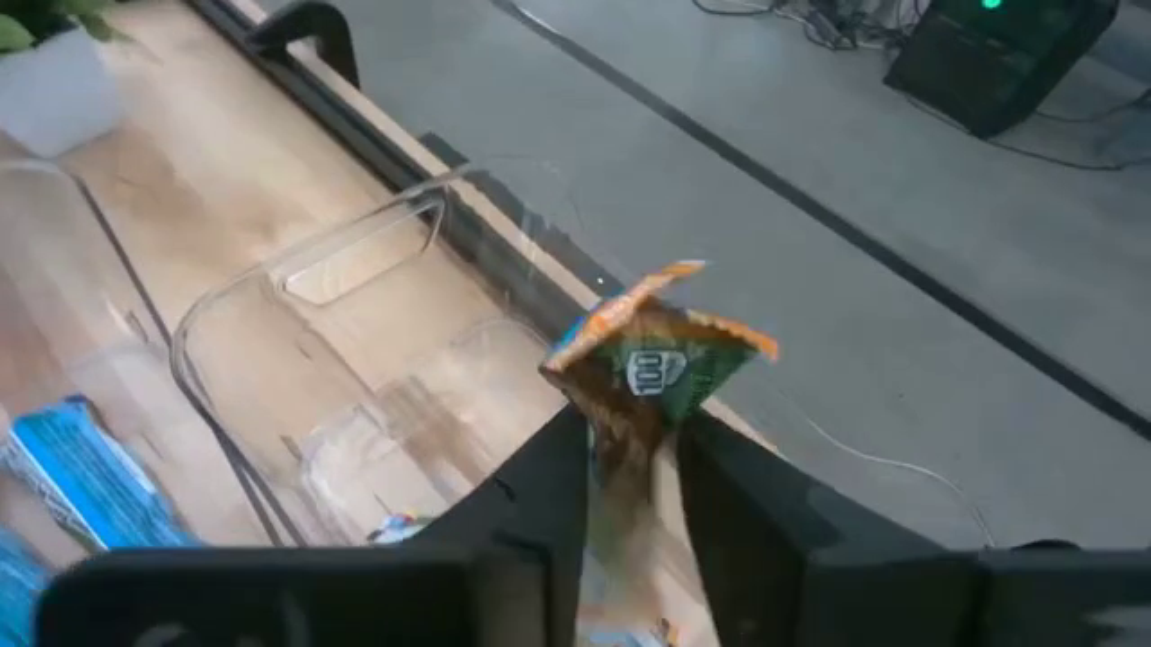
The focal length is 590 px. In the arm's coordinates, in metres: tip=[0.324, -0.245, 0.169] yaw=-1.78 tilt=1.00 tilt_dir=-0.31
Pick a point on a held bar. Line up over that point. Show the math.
Held bar: pixel (657, 360)
Going straight down, the gripper lands at: (634, 426)
Gap right in the picture ≈ -0.001 m
Gap up in the picture ≈ 0.003 m
Picture right, in the arm's axes = (cos(yaw), sin(yaw)) = (cos(-1.78), sin(-1.78)) = (-0.208, -0.978)
Picture up, in the arm's axes = (-sin(yaw), cos(yaw)) = (0.978, -0.208)
Move = gap right × picture right + gap up × picture up = -0.001 × (-0.208, -0.978) + 0.003 × (0.978, -0.208) = (0.003, 0.000) m
New position = tip + move = (0.324, -0.245) + (0.003, 0.000) = (0.327, -0.245) m
Distance to move = √(0.003² + 0.000²) = 0.003 m
Lined up before the move (within 0.02 m)? 0.003 < 0.02, so yes
